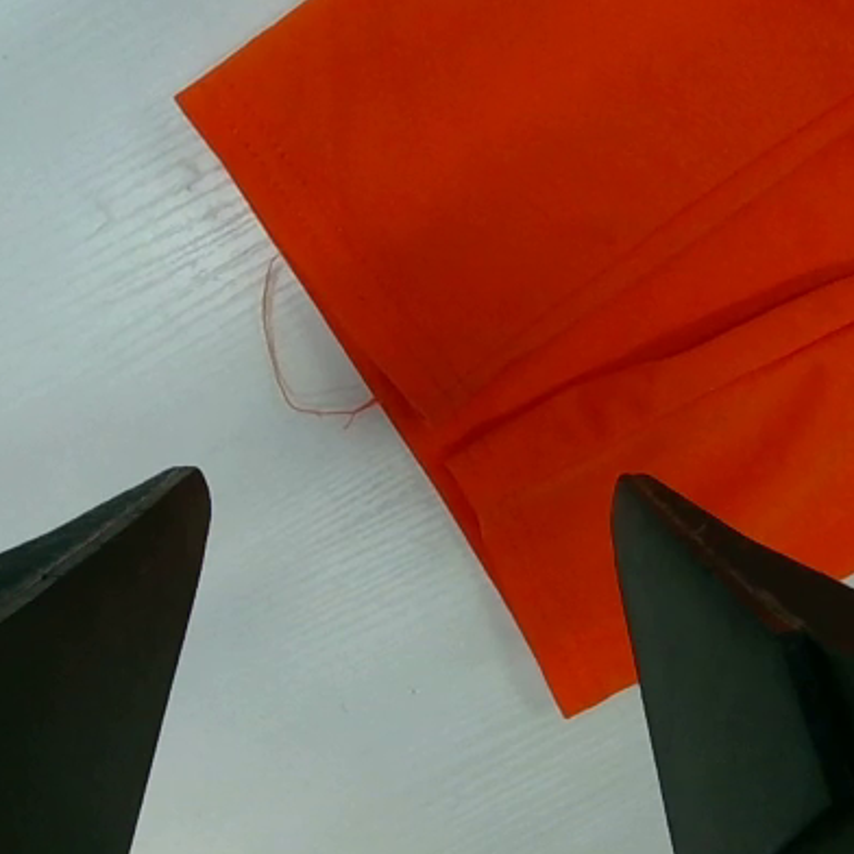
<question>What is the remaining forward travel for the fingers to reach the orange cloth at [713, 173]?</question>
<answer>Approx. 0.130 meters.</answer>
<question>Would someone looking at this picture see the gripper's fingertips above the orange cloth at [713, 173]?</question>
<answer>No.</answer>
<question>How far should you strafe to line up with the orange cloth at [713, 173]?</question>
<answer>Right by 0.086 meters.</answer>
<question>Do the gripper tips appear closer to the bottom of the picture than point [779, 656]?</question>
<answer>No.</answer>
